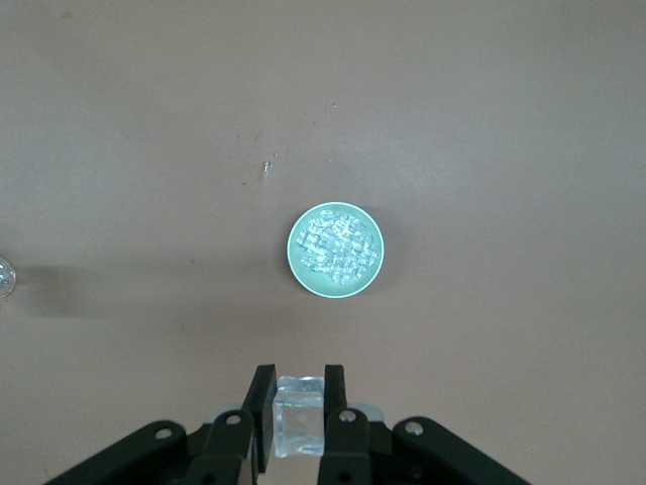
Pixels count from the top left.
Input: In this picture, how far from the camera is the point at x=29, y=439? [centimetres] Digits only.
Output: 63.8
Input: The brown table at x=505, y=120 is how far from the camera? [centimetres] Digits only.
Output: 57.3
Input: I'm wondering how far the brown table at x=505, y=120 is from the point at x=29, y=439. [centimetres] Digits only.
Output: 90.6
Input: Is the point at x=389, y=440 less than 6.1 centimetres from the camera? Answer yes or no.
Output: no
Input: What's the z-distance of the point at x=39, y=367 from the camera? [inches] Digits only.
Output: 24.6
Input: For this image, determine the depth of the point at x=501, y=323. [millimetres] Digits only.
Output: 605
